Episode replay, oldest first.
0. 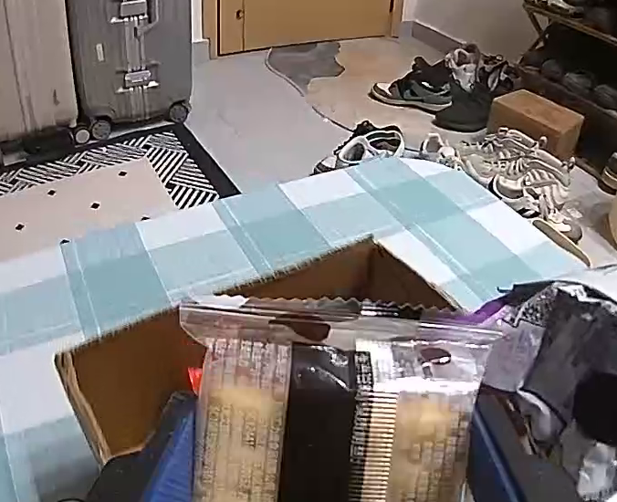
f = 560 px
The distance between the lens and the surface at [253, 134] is 174cm.
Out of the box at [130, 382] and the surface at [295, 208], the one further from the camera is the surface at [295, 208].
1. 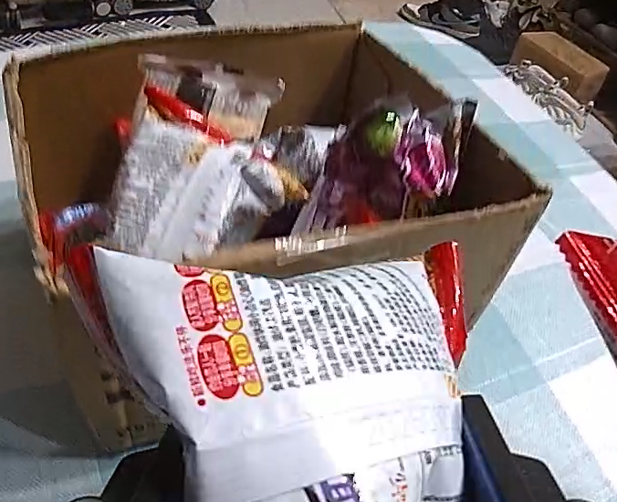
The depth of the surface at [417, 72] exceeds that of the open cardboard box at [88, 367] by 12cm.
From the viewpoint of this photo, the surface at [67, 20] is 149cm away.
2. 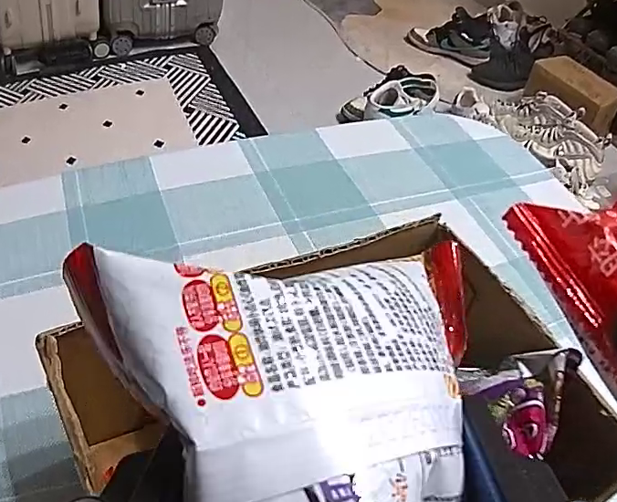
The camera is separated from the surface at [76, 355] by 23cm.
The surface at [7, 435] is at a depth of 29cm.
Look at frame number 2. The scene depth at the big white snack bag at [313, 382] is 9cm.
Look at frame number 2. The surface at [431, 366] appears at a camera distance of 10cm.
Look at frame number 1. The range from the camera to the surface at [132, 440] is 23cm.
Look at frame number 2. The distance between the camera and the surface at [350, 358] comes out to 9cm.
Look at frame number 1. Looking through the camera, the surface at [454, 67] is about 58cm away.
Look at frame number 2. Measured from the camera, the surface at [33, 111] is 131cm away.
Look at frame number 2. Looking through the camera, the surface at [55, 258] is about 39cm away.
